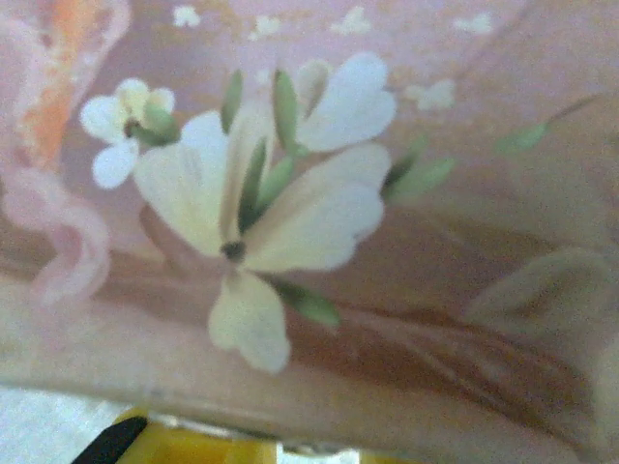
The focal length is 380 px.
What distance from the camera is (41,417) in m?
0.165

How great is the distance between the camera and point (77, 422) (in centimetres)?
16.1

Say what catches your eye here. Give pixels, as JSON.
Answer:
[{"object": "box lid", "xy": [319, 212]}]
